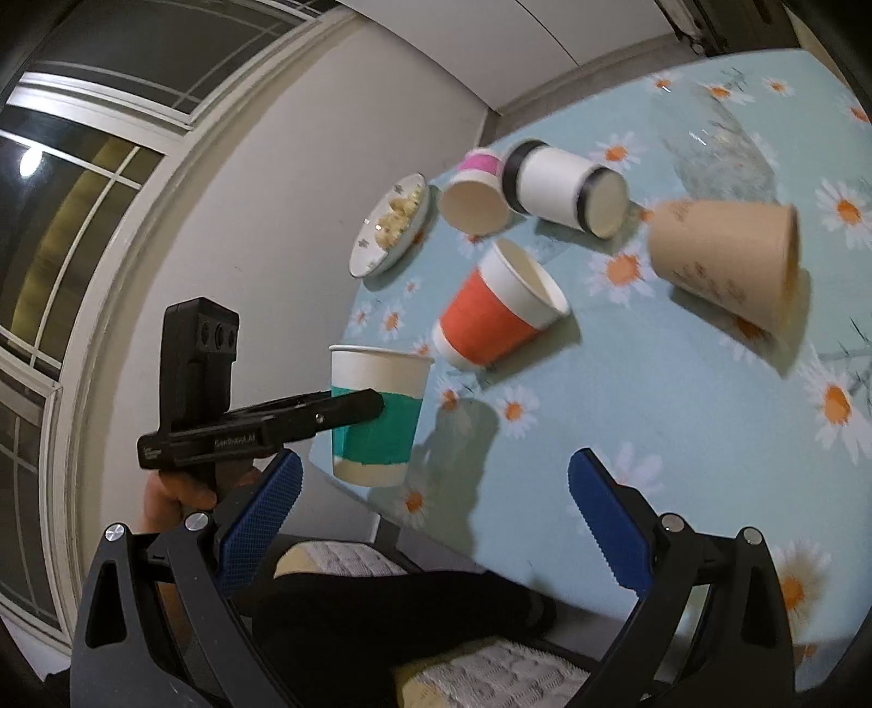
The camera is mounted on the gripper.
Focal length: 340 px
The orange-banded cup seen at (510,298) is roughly 6.0 cm across.
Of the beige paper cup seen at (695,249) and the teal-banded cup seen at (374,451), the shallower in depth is the beige paper cup.
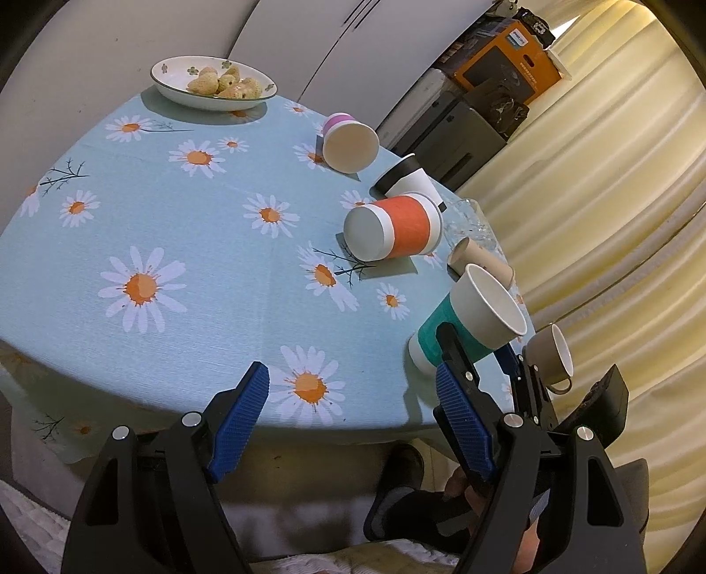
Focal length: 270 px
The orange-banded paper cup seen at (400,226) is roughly 5.9 cm across.
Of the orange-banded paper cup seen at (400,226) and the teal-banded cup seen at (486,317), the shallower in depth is the teal-banded cup.
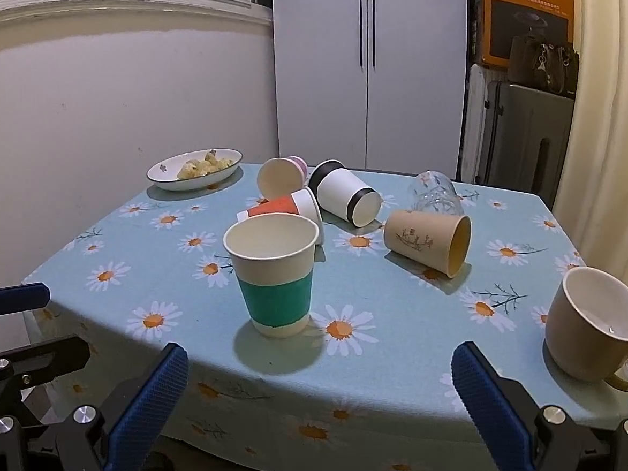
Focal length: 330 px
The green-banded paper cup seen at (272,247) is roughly 6.0 cm across.
